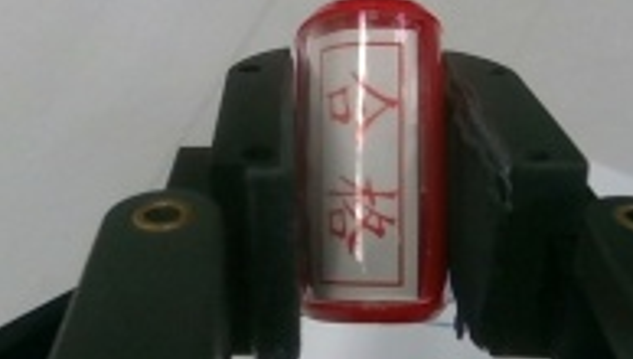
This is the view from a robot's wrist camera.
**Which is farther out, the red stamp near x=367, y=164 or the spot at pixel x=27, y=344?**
red stamp near x=367, y=164

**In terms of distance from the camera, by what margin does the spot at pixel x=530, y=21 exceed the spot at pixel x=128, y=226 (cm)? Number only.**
19

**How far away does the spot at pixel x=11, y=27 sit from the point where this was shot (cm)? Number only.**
26

